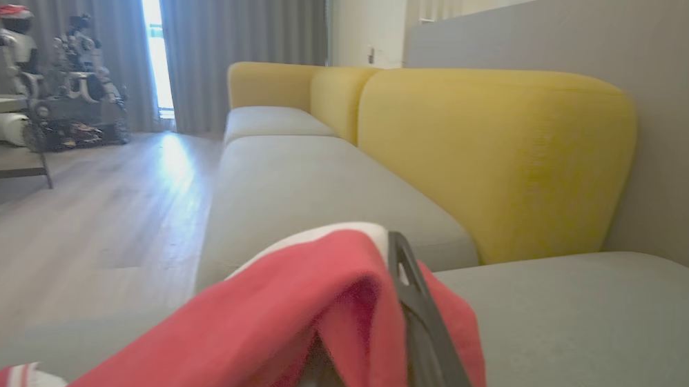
Operator: What is the distance between the camera and point x=675, y=152? No need to be exact.
Robot: 0.6 m.
Operator: what's the gap in depth from point x=374, y=112 to point x=217, y=102
No need to be exact.
Robot: 2.1 m.
Operator: How much more distant from the viewpoint is point x=372, y=117 than point x=416, y=85? No need to be exact.
Robot: 0.4 m.
